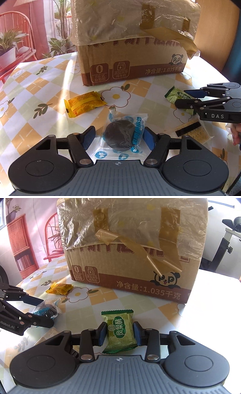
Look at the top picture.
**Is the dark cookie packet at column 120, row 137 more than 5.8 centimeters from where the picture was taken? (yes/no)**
yes

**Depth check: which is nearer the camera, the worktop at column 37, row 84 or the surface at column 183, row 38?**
the surface at column 183, row 38

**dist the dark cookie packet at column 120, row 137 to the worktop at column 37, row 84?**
approx. 24.7 centimeters

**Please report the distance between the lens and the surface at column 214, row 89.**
approx. 17.1 centimeters

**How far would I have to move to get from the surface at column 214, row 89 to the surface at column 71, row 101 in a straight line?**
approx. 28.3 centimeters

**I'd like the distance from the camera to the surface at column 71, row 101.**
approx. 19.0 centimeters

